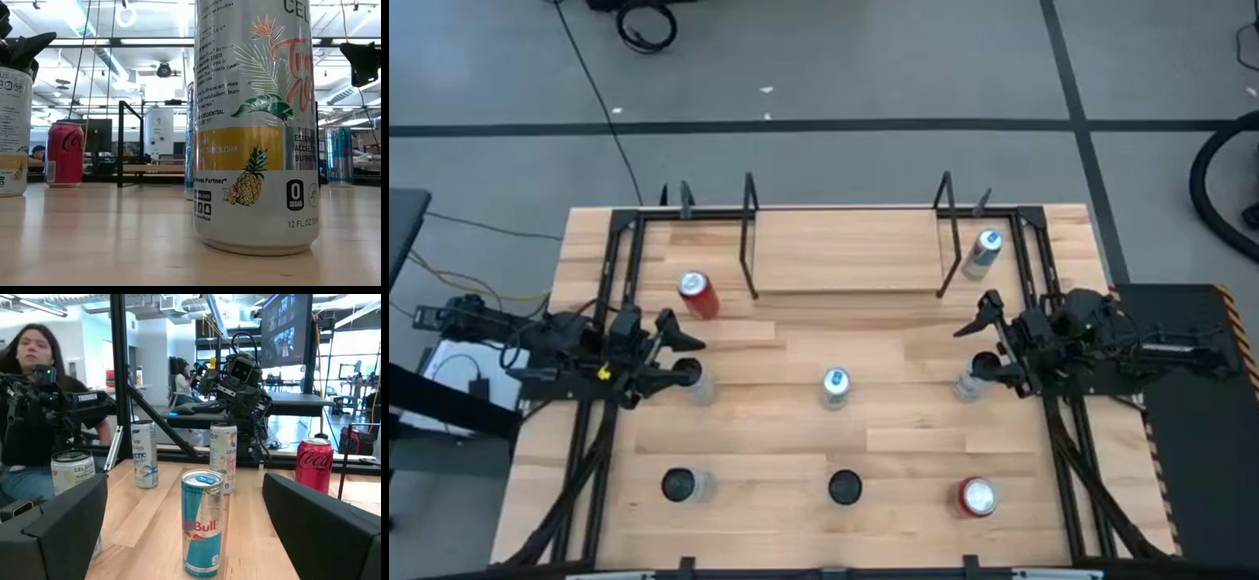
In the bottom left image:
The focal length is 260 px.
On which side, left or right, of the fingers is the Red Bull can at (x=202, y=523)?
right
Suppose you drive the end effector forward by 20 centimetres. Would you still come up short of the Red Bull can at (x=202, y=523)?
no
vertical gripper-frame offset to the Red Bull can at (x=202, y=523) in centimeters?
15.1 centimetres down
